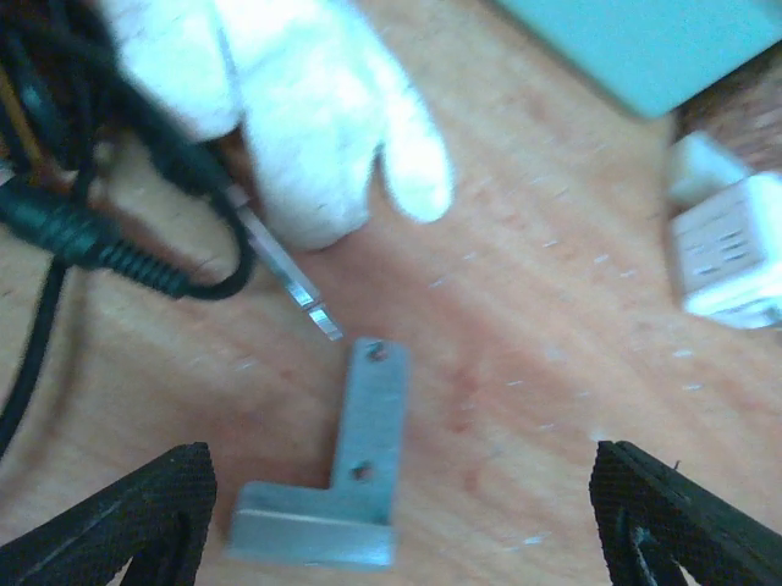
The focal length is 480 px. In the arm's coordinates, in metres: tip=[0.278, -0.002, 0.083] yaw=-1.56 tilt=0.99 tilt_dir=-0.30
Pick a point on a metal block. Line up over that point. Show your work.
Metal block: pixel (337, 525)
Spot straight below the gripper: (326, 490)
Offset right in the picture ≈ 0.002 m
Offset up in the picture ≈ -0.010 m
Picture right, in the arm's axes = (cos(yaw), sin(yaw)) = (cos(-1.56), sin(-1.56)) = (0.011, -1.000)
Picture up, in the arm's axes = (-sin(yaw), cos(yaw)) = (1.000, 0.011)
Move = offset right · picture right + offset up · picture up = 0.002 · (0.011, -1.000) + (-0.010) · (1.000, 0.011) = (-0.010, -0.002) m
Target = tip + move = (0.278, -0.002) + (-0.010, -0.002) = (0.268, -0.004) m
Distance to move = √((-0.010)² + (-0.002)²) = 0.010 m
Lined up before moving (within 0.02 m)? 0.010 < 0.02, so yes
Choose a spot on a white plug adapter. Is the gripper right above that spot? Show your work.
White plug adapter: pixel (726, 241)
Spot straight below the gripper: (326, 490)
Offset right in the picture ≈ 0.190 m
Offset up in the picture ≈ 0.121 m
Picture right, in the arm's axes = (cos(yaw), sin(yaw)) = (cos(-1.56), sin(-1.56)) = (0.011, -1.000)
Picture up, in the arm's axes = (-sin(yaw), cos(yaw)) = (1.000, 0.011)
Move = offset right · picture right + offset up · picture up = 0.190 · (0.011, -1.000) + 0.121 · (1.000, 0.011) = (0.123, -0.189) m
Target = tip + move = (0.278, -0.002) + (0.123, -0.189) = (0.401, -0.191) m
Distance to move = √(0.123² + (-0.189)²) = 0.225 m
Lined up (within 0.02 m)? 0.225 ≥ 0.02, so no
